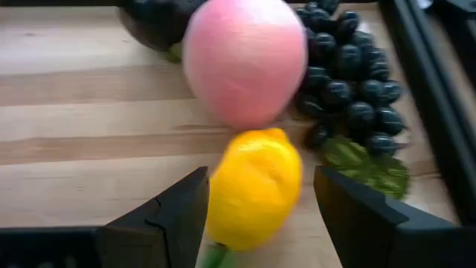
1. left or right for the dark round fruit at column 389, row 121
Confirmed: right.
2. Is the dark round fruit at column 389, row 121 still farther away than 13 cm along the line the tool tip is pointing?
No
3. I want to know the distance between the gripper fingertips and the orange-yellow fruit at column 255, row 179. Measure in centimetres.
It's 1 cm.
